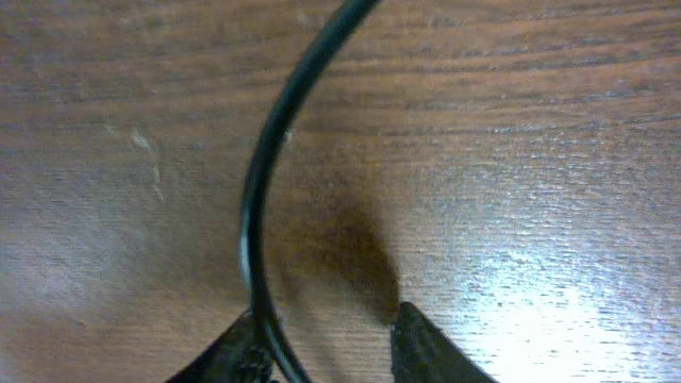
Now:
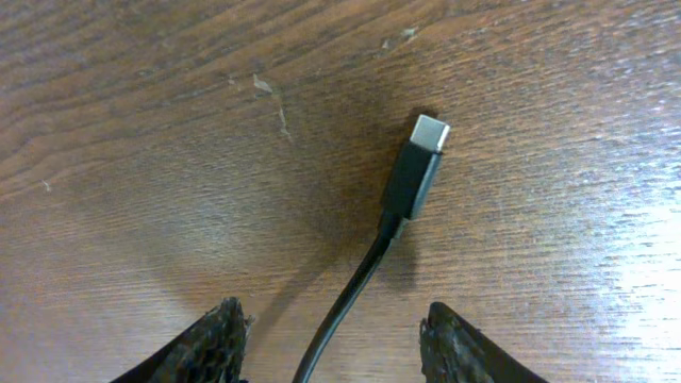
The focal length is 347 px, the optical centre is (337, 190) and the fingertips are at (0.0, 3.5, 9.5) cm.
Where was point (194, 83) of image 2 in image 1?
[64, 116]
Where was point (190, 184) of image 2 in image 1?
[33, 217]
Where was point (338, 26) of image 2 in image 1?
[226, 108]
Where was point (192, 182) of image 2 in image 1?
[35, 215]
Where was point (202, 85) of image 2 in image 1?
[73, 121]
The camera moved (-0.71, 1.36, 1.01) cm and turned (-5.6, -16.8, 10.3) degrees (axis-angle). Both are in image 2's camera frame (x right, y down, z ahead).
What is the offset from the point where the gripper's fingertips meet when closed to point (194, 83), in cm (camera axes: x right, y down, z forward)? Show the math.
In image 1: (64, 116)
Lens distortion: small
Without the rotation = (64, 116) rotated by (5.6, 16.8, -10.3) degrees = (188, 130)
Shift in y = 130 - 83 = 47 px
Pixels from centre = 130 - 190 = -60 px
Depth = (focal length · move down - pixels from centre · move ahead) / shift = (347 · 1.36 - (-60) · 1.01) / 47 = (471.92 - (-60.6)) / 47 = 532.52 / 47 = 11.3 cm
Right of the camera = (x - centre x) · depth / focal length = (194 - 337) · 11.3 / 347 = -4.7 cm
Down from the camera = (y - centre y) · depth / focal length = (83 - 190) · 11.3 / 347 = -3.5 cm
Offset = (right, down, depth) - fingertips = (-4.7, -3.5, 11.3) - (0.0, 3.5, 9.5) = (-4.7, -7.0, 1.8) cm
Between the fingers? no
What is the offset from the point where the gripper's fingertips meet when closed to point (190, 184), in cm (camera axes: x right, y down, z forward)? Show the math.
In image 1: (33, 217)
Lens distortion: small
Without the rotation = (33, 217) rotated by (5.6, 16.8, -10.3) degrees = (185, 217)
Shift in y = 217 - 184 = 33 px
Pixels from centre = 217 - 190 = 27 px
Depth = (focal length · move down - pixels from centre · move ahead) / shift = (347 · 1.36 - 27 · 1.01) / 33 = (471.92 - 27.27) / 33 = 444.65 / 33 = 13.5 cm
Right of the camera = (x - centre x) · depth / focal length = (190 - 337) · 13.5 / 347 = -5.7 cm
Down from the camera = (y - centre y) · depth / focal length = (184 - 190) · 13.5 / 347 = -0.2 cm
Offset = (right, down, depth) - fingertips = (-5.7, -0.2, 13.5) - (0.0, 3.5, 9.5) = (-5.7, -3.7, 4.0) cm
Between the fingers? no
